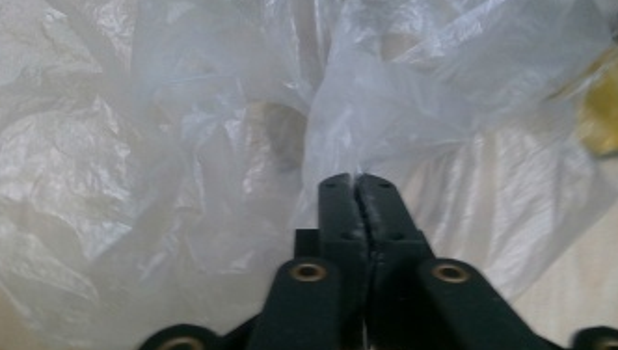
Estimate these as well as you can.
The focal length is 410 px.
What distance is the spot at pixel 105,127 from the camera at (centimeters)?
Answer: 16.0 centimeters
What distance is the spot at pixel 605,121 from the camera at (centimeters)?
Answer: 16.0 centimeters
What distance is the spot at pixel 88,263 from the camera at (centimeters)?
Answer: 12.3 centimeters
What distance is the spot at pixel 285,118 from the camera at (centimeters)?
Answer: 16.4 centimeters
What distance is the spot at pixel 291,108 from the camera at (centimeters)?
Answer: 16.5 centimeters
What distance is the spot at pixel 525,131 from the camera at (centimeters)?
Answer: 16.1 centimeters
